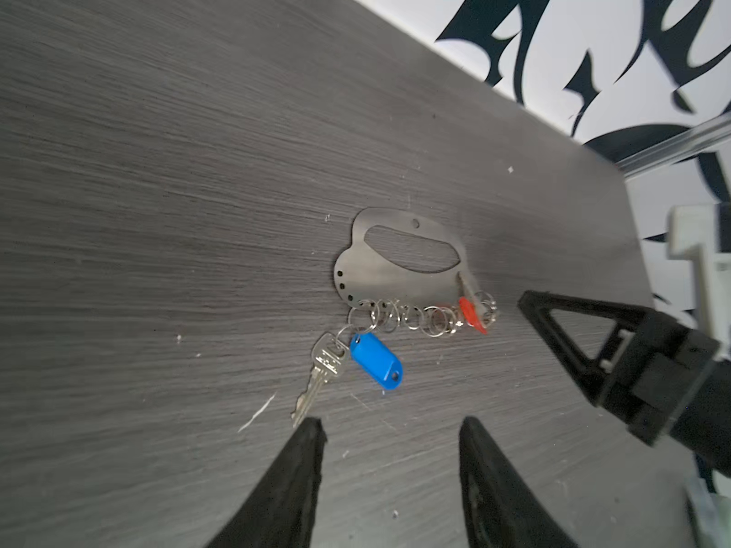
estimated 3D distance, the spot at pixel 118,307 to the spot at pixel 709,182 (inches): 33.5
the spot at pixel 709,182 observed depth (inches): 20.1
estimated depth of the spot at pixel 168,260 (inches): 6.8
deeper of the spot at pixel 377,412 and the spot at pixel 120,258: spot at pixel 377,412
